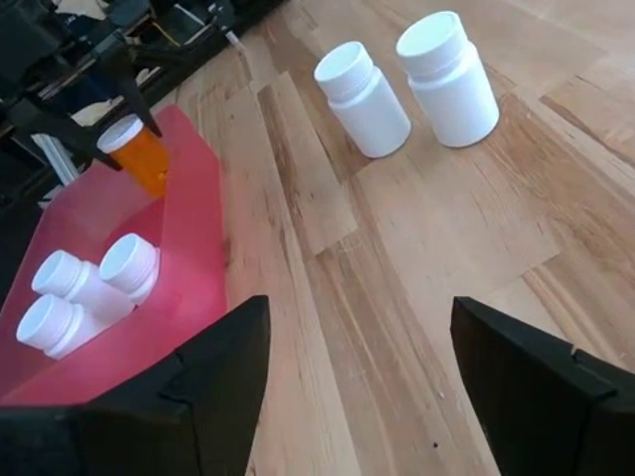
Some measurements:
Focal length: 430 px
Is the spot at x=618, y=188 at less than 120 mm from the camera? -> No.
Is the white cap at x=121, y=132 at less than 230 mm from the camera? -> No.
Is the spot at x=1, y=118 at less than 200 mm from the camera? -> No.
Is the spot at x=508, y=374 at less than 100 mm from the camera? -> Yes.
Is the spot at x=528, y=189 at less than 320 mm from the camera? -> Yes.
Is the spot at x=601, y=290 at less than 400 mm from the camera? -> Yes.
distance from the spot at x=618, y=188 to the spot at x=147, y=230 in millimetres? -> 394 mm.
